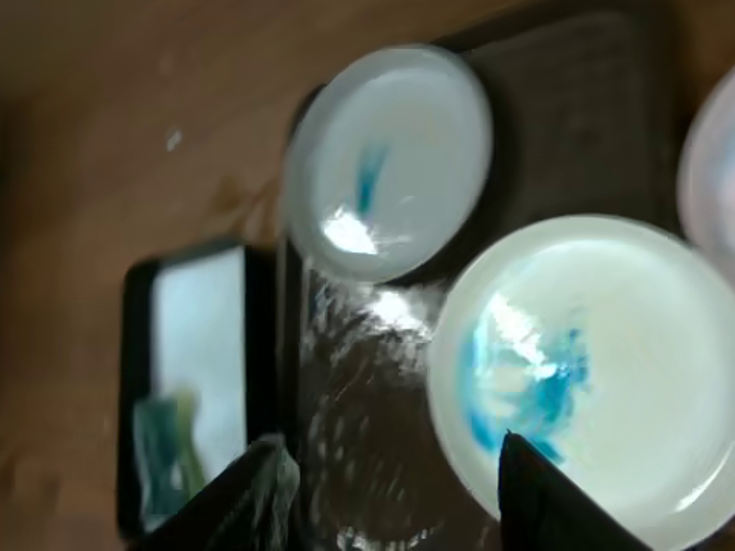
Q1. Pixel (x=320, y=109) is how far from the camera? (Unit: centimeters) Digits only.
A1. 43.4

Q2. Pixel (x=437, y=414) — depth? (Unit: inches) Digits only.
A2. 13.3

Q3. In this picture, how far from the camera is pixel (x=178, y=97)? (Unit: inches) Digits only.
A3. 23.3

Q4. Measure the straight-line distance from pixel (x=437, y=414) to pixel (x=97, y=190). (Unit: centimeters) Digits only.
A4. 56.5

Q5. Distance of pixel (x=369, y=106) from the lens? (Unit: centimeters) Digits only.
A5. 41.0

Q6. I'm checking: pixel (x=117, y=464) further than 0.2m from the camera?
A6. yes

